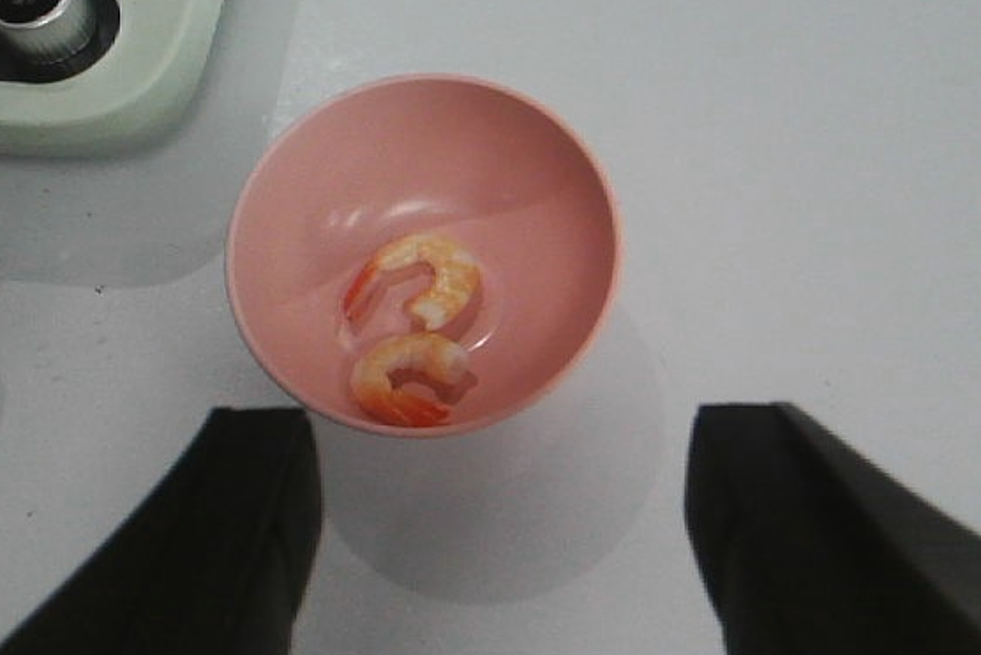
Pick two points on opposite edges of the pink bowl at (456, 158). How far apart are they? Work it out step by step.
Actual span: about 13.6 cm
Edges: (286, 391), (557, 120)
Span in pixels = sqrt((557 - 286)^2 + (391 - 120)^2) = 383 px
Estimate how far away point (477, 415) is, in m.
0.30
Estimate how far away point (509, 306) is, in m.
0.34
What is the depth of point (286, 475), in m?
0.10
